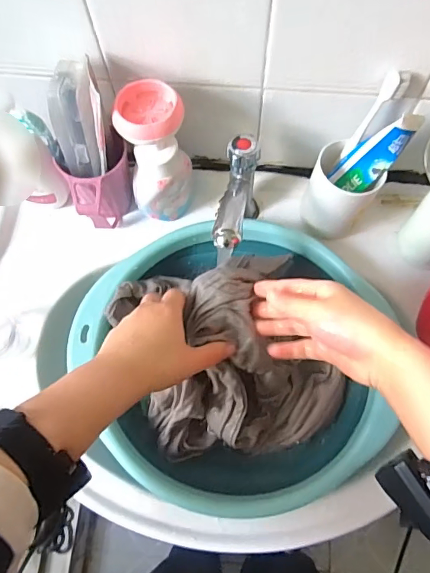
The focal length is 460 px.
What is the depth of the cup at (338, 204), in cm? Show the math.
Endpoints: (384, 173), (336, 238)
True size ≈ 8.9 cm
Apparent size = √((384 − 336)² + (238 − 173)²) = 81 px
Distance from the camera = focal length × true size / apparent size = 460 × 8.9 / 81 = 50.5 cm
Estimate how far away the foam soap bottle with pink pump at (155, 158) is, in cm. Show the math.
Endpoints: (145, 78), (164, 220)
True size ≈ 15.2 cm
Apparent size = √((164 − 145)² + (220 − 78)²) = 143 px
Distance from the camera = focal length × true size / apparent size = 460 × 15.2 / 143 = 48.9 cm
